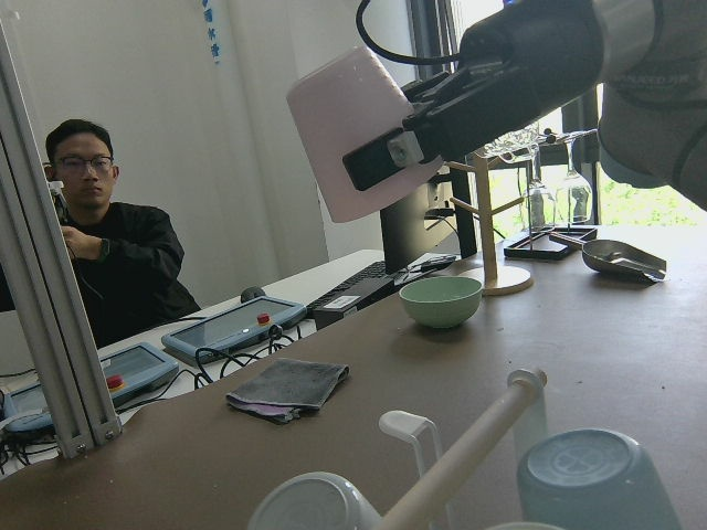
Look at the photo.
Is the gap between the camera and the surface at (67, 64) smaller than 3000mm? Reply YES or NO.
YES.
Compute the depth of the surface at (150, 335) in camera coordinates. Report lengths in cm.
134.4cm.
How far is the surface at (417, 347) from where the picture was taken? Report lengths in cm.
76.0cm.
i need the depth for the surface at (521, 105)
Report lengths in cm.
27.5cm.
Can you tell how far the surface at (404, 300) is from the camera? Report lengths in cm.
80.9cm.
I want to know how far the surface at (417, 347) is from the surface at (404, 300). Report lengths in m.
0.083m.
